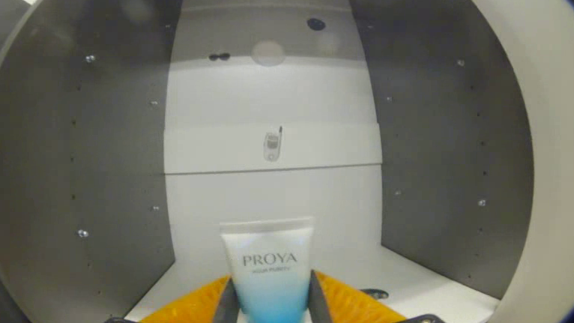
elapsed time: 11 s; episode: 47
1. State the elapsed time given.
11 s
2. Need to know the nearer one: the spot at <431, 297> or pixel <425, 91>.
It's the spot at <431, 297>.
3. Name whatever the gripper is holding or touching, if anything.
A white-to-blue PROYA tube
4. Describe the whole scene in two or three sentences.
A gripper with orange and dark parts reaches in from the bottom of the view, with a white-to-blue tube labelled PROYA between its fingers. Ahead is a cabinet-like space with dark grey side panels dotted with small holes and shiny fittings. The white surfaces between them carry a few dark markings, including one that looks like an old mobile phone.
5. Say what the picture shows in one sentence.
A gripper holds a white-to-blue PROYA tube in front of a cabinet-like space with dark grey sides and white panels.
